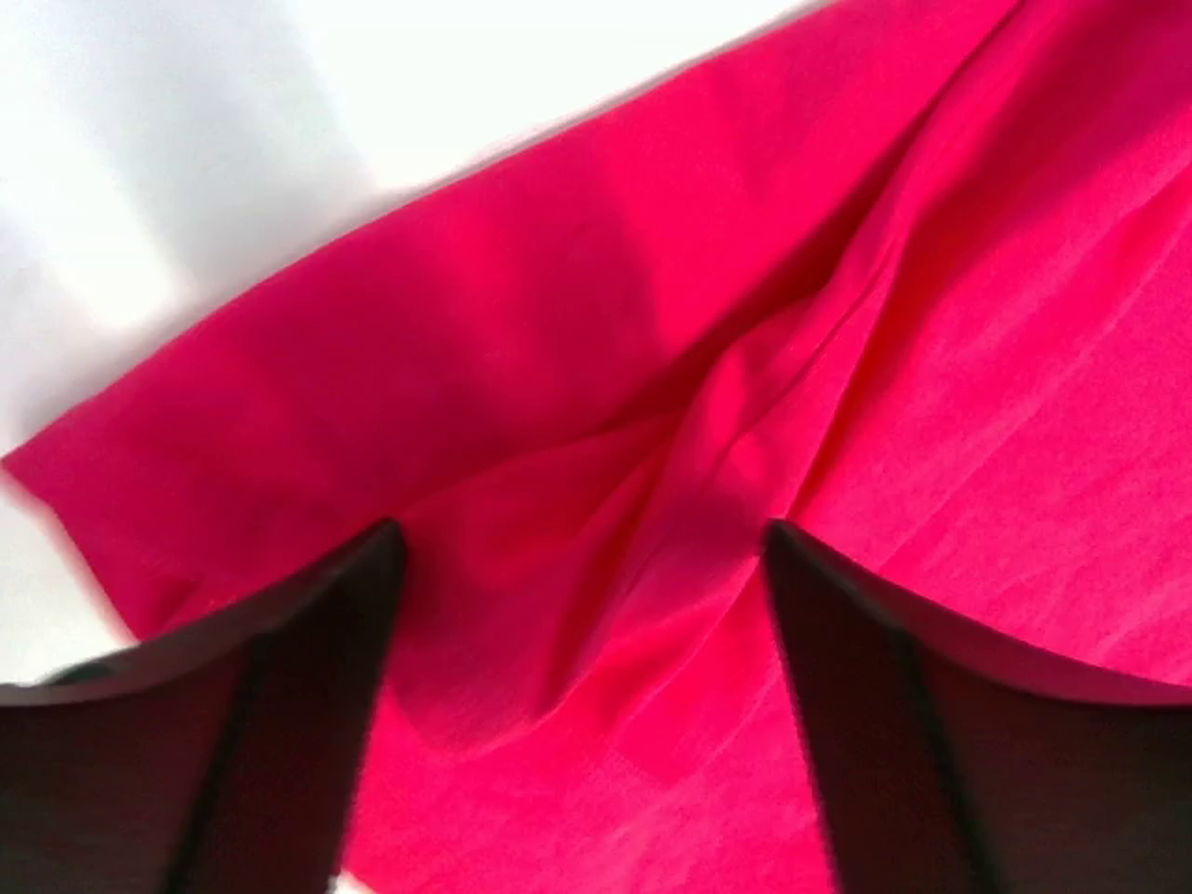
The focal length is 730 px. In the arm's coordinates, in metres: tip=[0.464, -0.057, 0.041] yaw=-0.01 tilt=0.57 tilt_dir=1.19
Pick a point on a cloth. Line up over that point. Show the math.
Cloth: at (853, 284)
Spot straight below the gripper: (581, 540)
Offset right in the picture ~ 0.053 m
Offset up in the picture ~ 0.051 m
Picture right, in the arm's axes = (cos(yaw), sin(yaw)) = (cos(-0.01), sin(-0.01)) = (1.000, -0.010)
Picture up, in the arm's axes = (-sin(yaw), cos(yaw)) = (0.010, 1.000)
Move = offset right * picture right + offset up * picture up = 0.053 * (1.000, -0.010) + 0.051 * (0.010, 1.000) = (0.054, 0.050) m
New position = tip + move = (0.464, -0.057) + (0.054, 0.050) = (0.518, -0.007) m
Distance to move = sqrt(0.054**2 + 0.050**2) = 0.074 m
Lined up before the move (within 0.02 m)? 0.074 >= 0.02, so no
